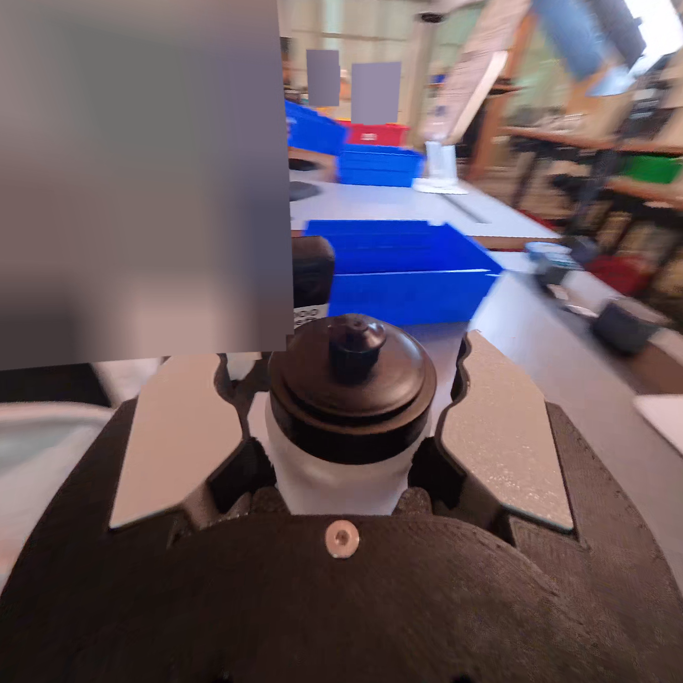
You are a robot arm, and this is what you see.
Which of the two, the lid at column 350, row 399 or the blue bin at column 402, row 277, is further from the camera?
the blue bin
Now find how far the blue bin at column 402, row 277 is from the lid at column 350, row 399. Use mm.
325 mm
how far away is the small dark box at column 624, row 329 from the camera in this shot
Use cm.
44 cm
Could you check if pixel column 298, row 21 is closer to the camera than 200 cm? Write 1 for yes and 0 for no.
0
